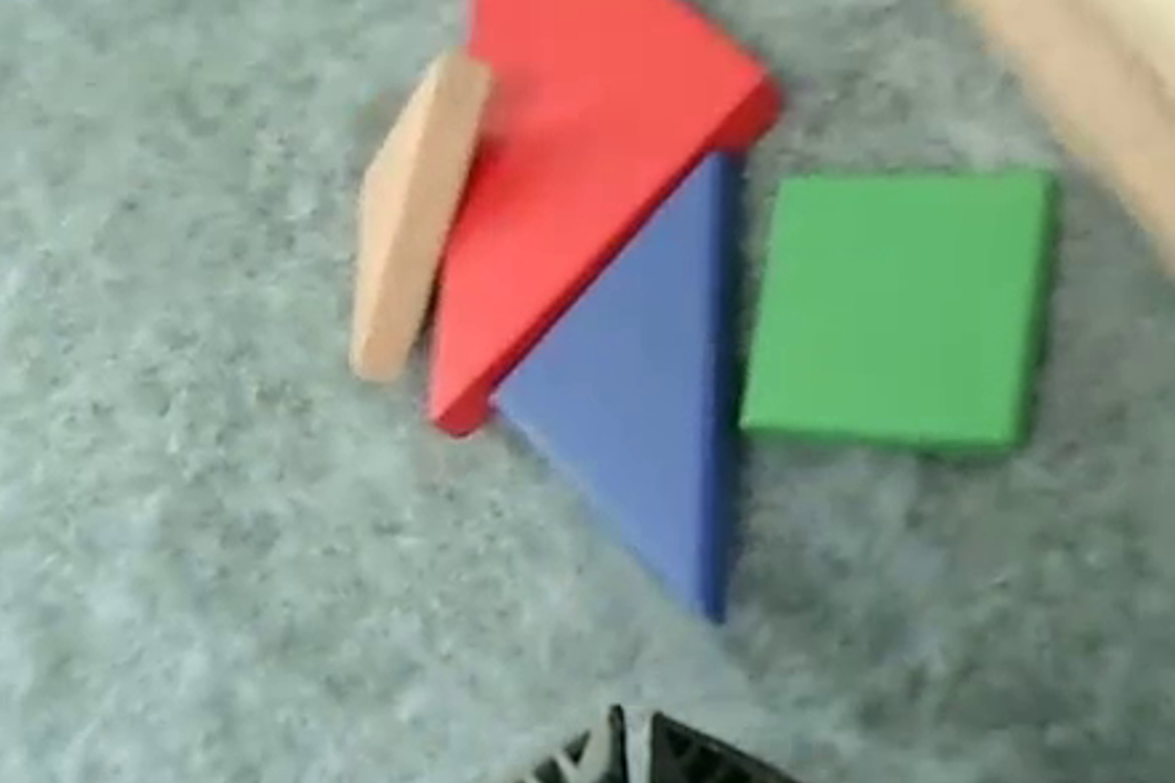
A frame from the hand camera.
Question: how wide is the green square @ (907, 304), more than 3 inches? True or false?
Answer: False.

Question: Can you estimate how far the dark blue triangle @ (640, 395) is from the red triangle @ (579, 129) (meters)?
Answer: 0.041 meters.

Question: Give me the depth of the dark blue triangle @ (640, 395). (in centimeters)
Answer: 15.7 centimeters.

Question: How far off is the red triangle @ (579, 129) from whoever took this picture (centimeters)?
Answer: 16.7 centimeters.

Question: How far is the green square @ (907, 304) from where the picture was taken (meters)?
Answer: 0.146 meters.

